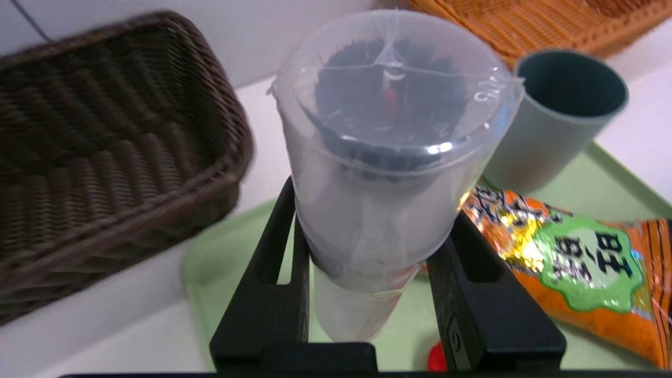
### What's the distance from my viewpoint to the spot at (x=199, y=96)? Answer in centimeters. Reply in plain English.
Depth: 29.5 cm.

### How far back from the lens is the spot at (x=627, y=212)? Answer in centimeters. Reply in plain English.
Close to 29.1 cm.

### How far away does the spot at (x=438, y=345) sit from the point where this was shot? Answer in centimeters. Reply in plain English.
Maybe 22.8 cm.

### Estimate depth: the spot at (x=555, y=86). Answer in centimeters. Reply in plain English.
Around 26.7 cm.

### For this image, determine the depth of the spot at (x=616, y=57). Answer in centimeters. Reply in plain English.
The depth is 40.1 cm.

### For this image, determine the depth of the spot at (x=123, y=319). Answer in centimeters. Reply in plain English.
The spot at (x=123, y=319) sits about 26.9 cm away.

### Give the depth of the spot at (x=593, y=40) relative to the camera. Answer in centimeters. Reply in plain English.
Roughly 28.4 cm from the viewpoint.

